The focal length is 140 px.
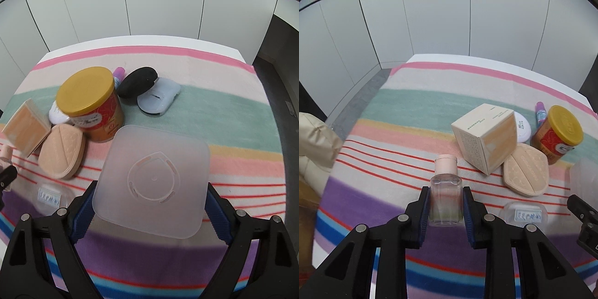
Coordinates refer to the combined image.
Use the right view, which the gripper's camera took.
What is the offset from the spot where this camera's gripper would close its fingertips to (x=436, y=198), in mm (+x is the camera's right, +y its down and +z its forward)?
(-5, -1, -20)

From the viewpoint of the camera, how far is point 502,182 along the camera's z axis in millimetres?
154

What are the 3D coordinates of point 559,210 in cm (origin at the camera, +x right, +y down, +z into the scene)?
(14.9, 7.9, 13.0)

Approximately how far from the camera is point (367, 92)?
3.268 feet

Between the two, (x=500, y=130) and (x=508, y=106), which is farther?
(x=508, y=106)

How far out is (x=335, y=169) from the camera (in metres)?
0.163

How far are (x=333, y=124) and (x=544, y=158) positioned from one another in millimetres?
1278

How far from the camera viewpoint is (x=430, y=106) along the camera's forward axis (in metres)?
0.216

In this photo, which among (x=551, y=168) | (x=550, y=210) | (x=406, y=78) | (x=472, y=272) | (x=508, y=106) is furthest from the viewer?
(x=406, y=78)

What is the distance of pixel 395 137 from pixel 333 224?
0.157 meters

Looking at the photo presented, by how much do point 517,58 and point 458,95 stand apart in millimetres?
893

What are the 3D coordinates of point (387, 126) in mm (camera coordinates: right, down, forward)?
(-93, -36, 199)

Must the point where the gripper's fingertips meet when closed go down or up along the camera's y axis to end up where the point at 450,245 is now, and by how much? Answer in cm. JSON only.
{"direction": "down", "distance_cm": 6.0}

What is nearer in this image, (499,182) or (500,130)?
(500,130)

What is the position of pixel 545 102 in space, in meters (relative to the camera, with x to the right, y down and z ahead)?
(0.194, -0.096, 0.224)

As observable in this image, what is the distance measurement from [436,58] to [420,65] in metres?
0.047

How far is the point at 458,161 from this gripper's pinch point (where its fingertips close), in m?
0.051

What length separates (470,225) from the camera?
0.250ft

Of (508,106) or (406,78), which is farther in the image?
(406,78)

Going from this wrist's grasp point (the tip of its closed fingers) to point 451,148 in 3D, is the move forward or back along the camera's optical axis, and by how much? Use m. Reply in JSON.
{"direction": "forward", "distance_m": 0.048}

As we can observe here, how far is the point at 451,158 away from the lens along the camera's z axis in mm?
130

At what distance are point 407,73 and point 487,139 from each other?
10.00 inches

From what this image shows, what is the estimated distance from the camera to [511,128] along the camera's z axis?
12.7cm

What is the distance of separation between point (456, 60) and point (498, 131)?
267mm

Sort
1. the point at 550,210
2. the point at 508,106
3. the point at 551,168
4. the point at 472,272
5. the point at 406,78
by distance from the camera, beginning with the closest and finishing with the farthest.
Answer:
the point at 472,272 → the point at 550,210 → the point at 551,168 → the point at 508,106 → the point at 406,78

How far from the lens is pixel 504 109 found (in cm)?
12.9

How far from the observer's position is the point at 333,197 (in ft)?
0.470
